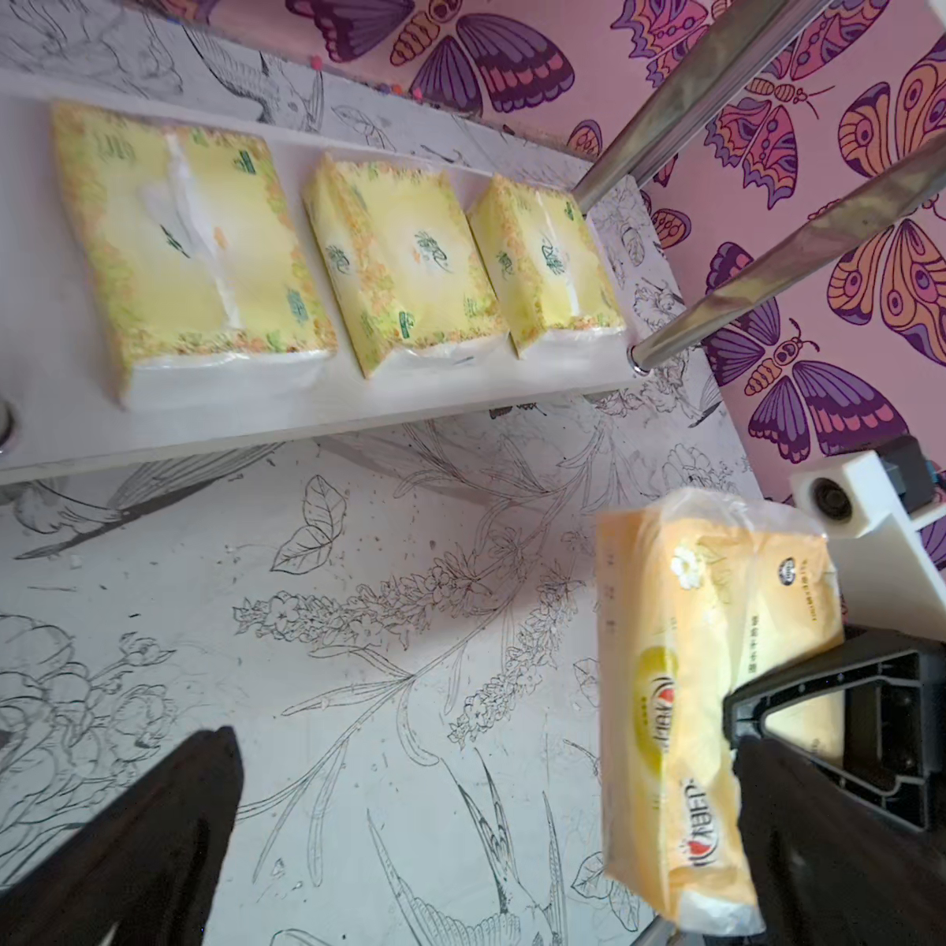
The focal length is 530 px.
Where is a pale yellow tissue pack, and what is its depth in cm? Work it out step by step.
Pixel: (411, 284)
Edges: (370, 162), (439, 365)
Apparent size = √((439 - 370)² + (365 - 162)²) = 214 px
Real size ≈ 12.7 cm
Distance = focal length × real size / apparent size = 530 × 12.7 / 214 = 31.5 cm
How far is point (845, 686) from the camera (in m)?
0.21
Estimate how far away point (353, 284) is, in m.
0.30
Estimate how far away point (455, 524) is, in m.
0.40
